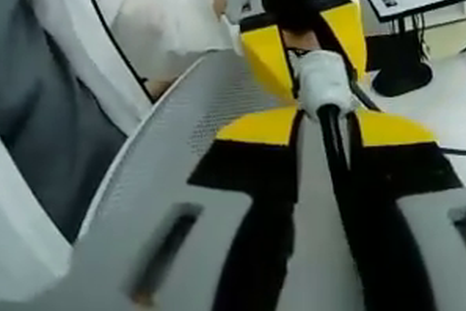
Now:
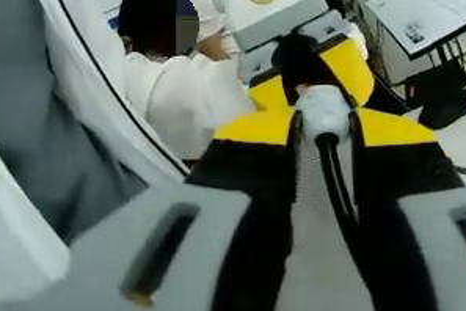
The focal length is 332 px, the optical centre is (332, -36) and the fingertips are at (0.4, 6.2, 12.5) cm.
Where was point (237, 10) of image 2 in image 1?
out of view
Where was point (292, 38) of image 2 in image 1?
out of view
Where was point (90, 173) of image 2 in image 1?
[46, 84]
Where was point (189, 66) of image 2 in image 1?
out of view
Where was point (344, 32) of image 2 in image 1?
out of view
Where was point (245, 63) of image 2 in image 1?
out of view
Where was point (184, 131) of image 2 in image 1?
[147, 47]
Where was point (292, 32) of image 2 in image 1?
out of view
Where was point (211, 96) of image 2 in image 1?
[182, 19]
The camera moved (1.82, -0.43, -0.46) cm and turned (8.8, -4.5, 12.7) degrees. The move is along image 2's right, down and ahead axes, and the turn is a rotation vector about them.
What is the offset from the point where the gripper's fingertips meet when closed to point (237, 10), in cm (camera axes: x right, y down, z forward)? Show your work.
Match in image 1: out of view, so can't triangulate
Depth by eye ≈ 24.5 cm
Right of the camera ≈ -7.2 cm
Down from the camera ≈ 3.5 cm
Offset = (right, down, depth) - fingertips = (-7.2, 3.5, 24.5) - (0.4, 6.2, 12.5) = (-7.6, -2.7, 12.0) cm
Would the fingertips close on that exact spot? no
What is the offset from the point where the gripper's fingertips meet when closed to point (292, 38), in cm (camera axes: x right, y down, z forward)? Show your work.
Match in image 1: out of view, so can't triangulate
Depth by eye ≈ 24.2 cm
Right of the camera = (x - centre x) · depth / focal length = (292 - 332) · 24.2 / 332 = -2.9 cm
Down from the camera = (y - centre y) · depth / focal length = (38 - (-36)) · 24.2 / 332 = 5.4 cm
Offset = (right, down, depth) - fingertips = (-2.9, 5.4, 24.2) - (0.4, 6.2, 12.5) = (-3.3, -0.8, 11.7) cm
Would the fingertips close on that exact spot? no
